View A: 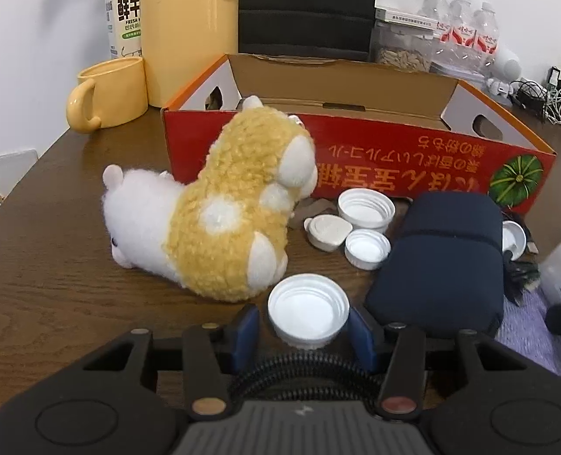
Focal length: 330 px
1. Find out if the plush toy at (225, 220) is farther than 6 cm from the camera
Yes.
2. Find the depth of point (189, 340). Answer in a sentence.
Point (189, 340) appears at a camera distance of 9.2 cm.
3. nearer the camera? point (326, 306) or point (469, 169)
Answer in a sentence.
The nearer to the camera, of point (326, 306) and point (469, 169), is point (326, 306).
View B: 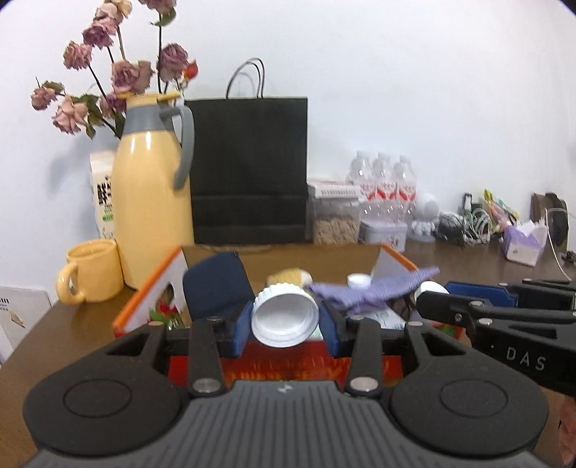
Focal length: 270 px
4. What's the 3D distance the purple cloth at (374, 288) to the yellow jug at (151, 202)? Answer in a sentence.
Measured in 3D, the distance from the purple cloth at (374, 288) to the yellow jug at (151, 202) is 32.6 cm.
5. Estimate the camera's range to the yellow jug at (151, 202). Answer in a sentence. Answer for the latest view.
The camera sees the yellow jug at (151, 202) at a depth of 36.2 cm.
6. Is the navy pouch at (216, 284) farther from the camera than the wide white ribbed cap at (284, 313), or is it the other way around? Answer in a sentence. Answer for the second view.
Of the navy pouch at (216, 284) and the wide white ribbed cap at (284, 313), the more remote from the camera is the navy pouch.
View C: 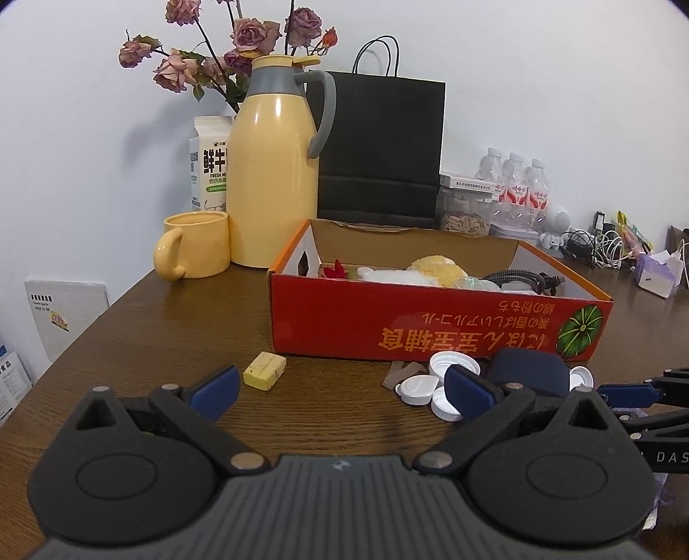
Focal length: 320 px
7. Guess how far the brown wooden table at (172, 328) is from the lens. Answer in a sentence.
The depth at the brown wooden table at (172, 328) is 29.1 cm.
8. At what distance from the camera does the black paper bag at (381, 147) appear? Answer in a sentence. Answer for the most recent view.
From where the picture was taken, the black paper bag at (381, 147) is about 53.8 cm away.
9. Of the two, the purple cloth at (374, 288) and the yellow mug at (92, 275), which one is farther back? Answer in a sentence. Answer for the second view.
Seen from the camera, of the purple cloth at (374, 288) and the yellow mug at (92, 275) the further one is the yellow mug.
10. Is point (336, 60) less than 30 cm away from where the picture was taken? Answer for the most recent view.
No.
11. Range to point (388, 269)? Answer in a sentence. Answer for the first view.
The photo places point (388, 269) at a depth of 16.9 cm.
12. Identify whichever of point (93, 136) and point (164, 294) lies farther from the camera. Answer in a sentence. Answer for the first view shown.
Comparing point (164, 294) and point (93, 136), the more distant object is point (93, 136).
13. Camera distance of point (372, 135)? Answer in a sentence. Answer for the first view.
The camera's distance to point (372, 135) comes out to 20.9 cm.
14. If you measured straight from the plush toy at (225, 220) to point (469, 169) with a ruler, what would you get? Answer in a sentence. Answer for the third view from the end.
The Euclidean distance from the plush toy at (225, 220) to point (469, 169) measures 19.3 cm.
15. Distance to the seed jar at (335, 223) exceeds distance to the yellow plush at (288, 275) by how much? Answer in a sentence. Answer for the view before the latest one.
Taking the yellow plush at (288, 275) as the reference, the seed jar at (335, 223) is farther away by 23.0 cm.
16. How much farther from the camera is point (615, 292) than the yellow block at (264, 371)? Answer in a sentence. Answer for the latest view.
Seen from the camera, point (615, 292) lies further off than the yellow block at (264, 371) by about 24.9 cm.
